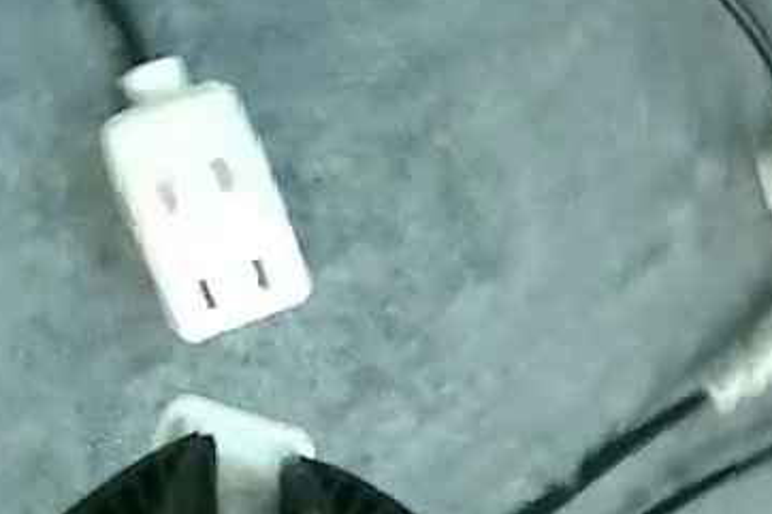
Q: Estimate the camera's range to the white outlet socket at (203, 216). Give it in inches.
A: About 7.6 inches
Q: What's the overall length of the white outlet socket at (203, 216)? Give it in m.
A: About 0.057 meters
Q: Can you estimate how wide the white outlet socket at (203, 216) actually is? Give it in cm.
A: About 3.1 centimeters
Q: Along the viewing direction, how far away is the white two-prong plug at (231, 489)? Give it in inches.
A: About 5.0 inches
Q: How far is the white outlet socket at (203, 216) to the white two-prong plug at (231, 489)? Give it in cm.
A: About 7.7 centimeters
